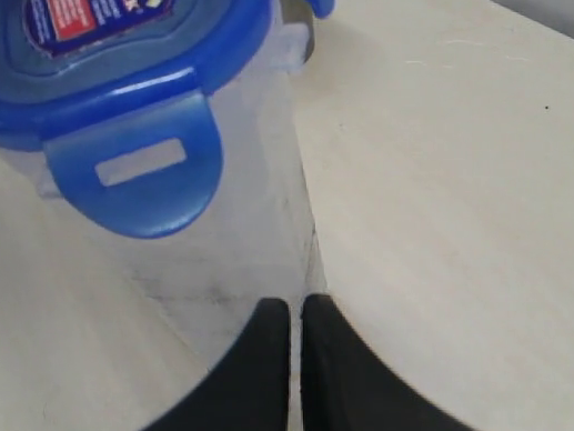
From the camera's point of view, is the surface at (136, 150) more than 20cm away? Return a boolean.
False
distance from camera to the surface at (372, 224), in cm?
30.0cm
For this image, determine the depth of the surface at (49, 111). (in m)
0.106m
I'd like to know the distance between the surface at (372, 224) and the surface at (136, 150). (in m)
0.208m
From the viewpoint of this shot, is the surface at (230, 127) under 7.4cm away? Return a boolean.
False
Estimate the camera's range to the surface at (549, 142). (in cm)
31.3cm
